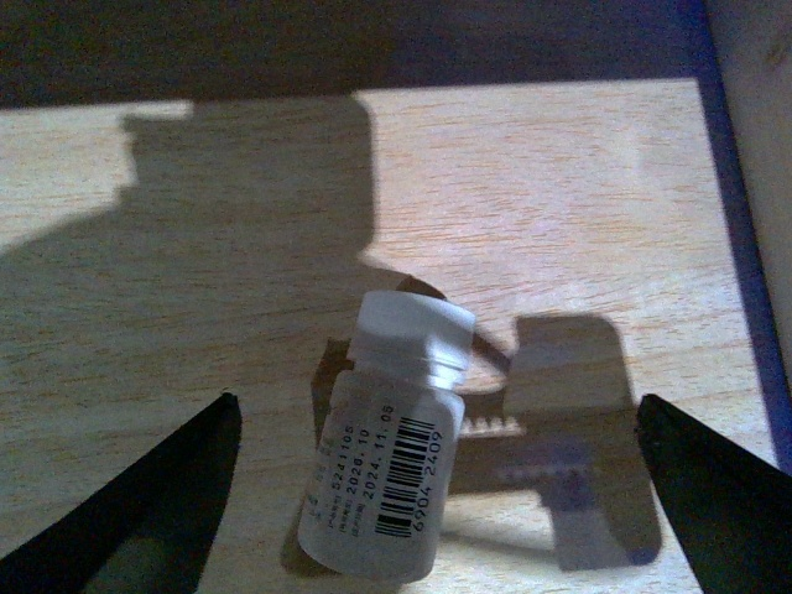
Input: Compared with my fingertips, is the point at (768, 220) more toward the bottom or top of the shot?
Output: Top.
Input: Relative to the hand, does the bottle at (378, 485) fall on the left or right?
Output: Left.
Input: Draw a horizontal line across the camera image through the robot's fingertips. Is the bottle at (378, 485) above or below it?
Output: Below.
